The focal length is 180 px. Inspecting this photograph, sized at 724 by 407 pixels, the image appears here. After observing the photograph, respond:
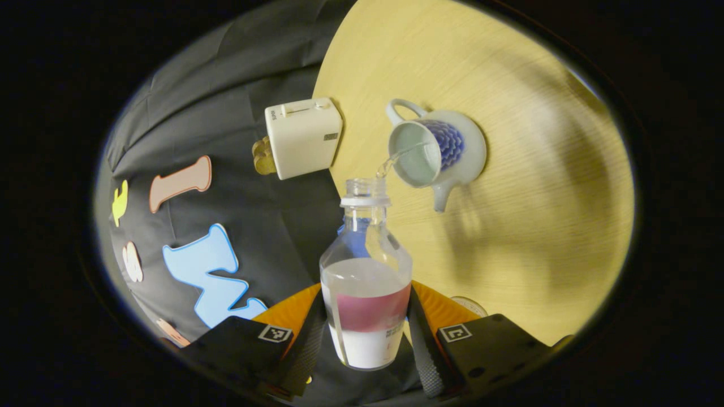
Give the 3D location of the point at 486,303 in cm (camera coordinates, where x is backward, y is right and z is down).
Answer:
(-19.8, 20.0, 17.6)

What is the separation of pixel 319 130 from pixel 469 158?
1.043 ft

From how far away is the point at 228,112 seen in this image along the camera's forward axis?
1.716 ft

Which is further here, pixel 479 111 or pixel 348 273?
pixel 479 111

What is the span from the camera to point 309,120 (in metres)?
0.329

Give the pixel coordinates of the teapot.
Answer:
(435,150)

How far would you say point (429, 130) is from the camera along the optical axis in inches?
4.77

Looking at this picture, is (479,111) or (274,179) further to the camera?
(274,179)

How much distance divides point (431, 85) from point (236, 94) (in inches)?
33.58

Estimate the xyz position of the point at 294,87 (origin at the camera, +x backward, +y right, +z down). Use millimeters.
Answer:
(-442, -220, -444)

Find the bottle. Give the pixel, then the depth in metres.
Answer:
(366, 294), 0.090 metres

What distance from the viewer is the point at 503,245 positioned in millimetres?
160

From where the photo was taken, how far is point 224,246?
0.402 m

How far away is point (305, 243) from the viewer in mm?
489

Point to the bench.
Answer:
(537, 226)

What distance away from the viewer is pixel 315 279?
46.3cm

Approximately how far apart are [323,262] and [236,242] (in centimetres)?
46.9

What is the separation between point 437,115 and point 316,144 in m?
0.316

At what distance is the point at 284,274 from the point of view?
0.441 metres

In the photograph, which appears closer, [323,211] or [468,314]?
[468,314]
